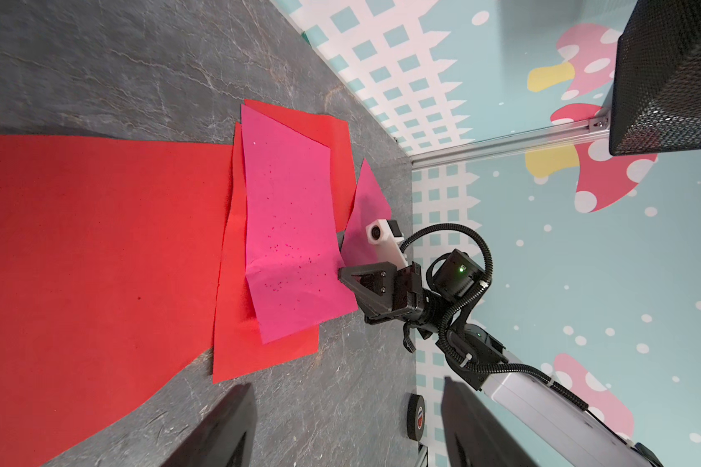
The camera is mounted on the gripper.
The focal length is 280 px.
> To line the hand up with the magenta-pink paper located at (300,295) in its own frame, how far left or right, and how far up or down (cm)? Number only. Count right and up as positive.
(-5.0, -10.4)
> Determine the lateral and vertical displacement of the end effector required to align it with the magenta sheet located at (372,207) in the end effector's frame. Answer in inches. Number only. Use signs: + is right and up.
(2.0, -3.4)
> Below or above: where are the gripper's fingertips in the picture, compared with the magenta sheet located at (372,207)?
below
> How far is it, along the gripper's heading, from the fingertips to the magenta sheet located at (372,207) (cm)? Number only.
41.8
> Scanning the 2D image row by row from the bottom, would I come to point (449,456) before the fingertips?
yes
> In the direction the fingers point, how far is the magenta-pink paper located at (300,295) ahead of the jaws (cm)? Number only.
19.7
